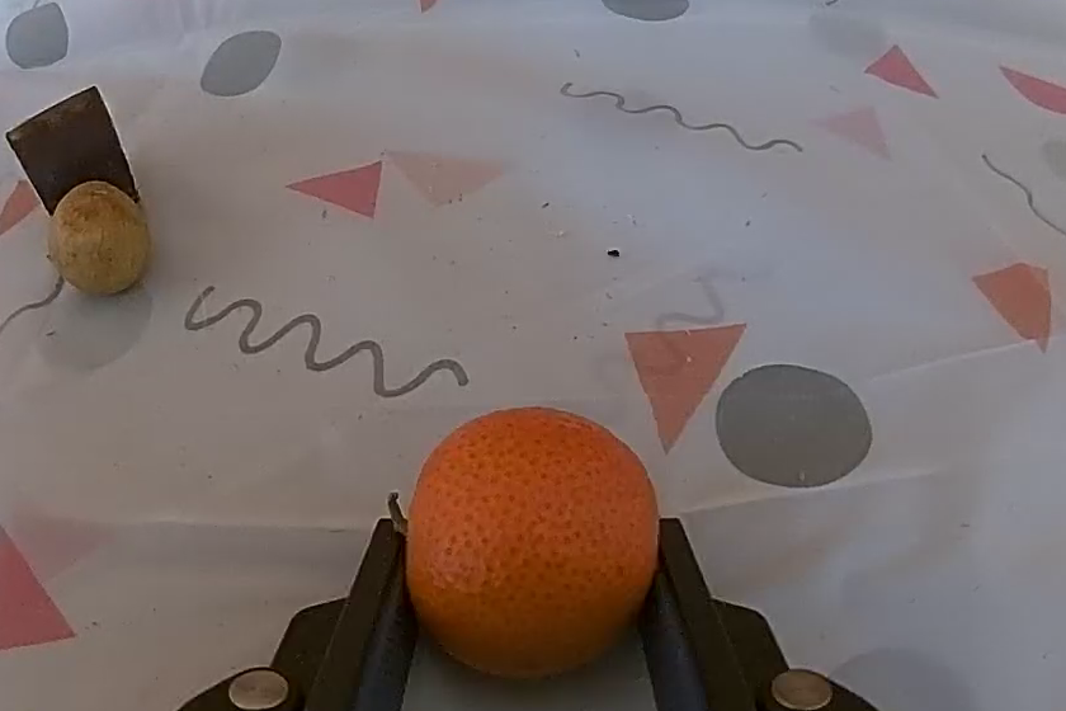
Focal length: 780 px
Real-world size check: the small golden-brown fruit near x=95, y=230 or the orange near x=532, y=511, which is smaller?

The small golden-brown fruit

To reach the small golden-brown fruit near x=95, y=230, which way would the orange near x=532, y=511 need to slide across the image, right or left?

Left

With respect to the image's vertical axis, is the orange near x=532, y=511 displaced down or up from the small golden-brown fruit near x=95, y=230?

Down

When the orange near x=532, y=511 is moved over to the small golden-brown fruit near x=95, y=230, does it end up farther from the camera or closer to it?

Farther

